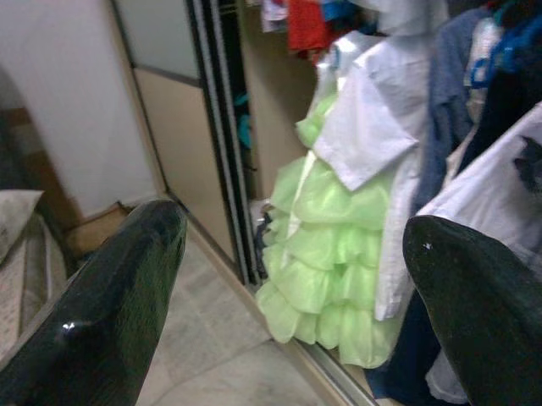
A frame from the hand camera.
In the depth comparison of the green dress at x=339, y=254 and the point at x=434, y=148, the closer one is the point at x=434, y=148.
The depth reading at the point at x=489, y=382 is 7 centimetres.
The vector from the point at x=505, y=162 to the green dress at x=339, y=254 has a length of 32 centimetres.
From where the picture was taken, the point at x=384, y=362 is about 66 centimetres away.
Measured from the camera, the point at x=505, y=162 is 40 centimetres away.
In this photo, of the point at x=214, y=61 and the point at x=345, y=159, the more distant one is the point at x=214, y=61.
